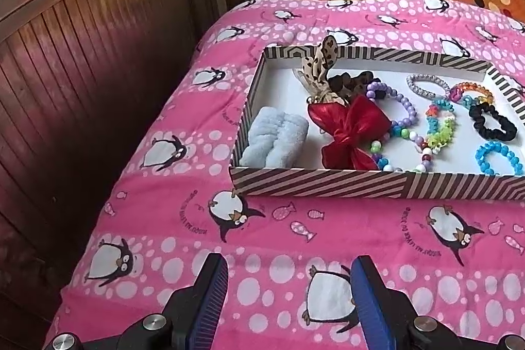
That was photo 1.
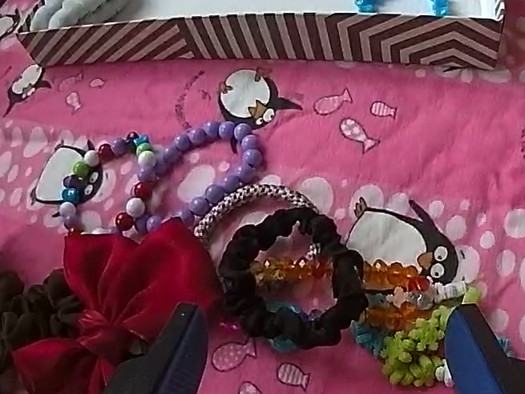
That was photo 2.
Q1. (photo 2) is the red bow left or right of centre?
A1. Left

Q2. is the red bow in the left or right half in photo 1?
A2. Right

